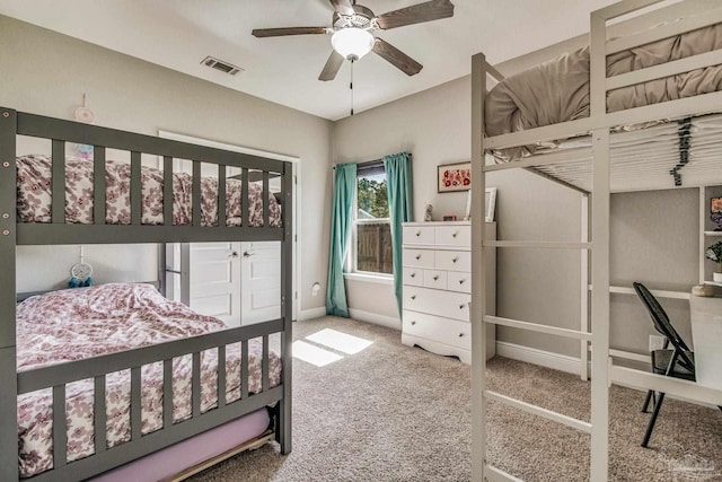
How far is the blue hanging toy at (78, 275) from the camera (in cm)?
280.3
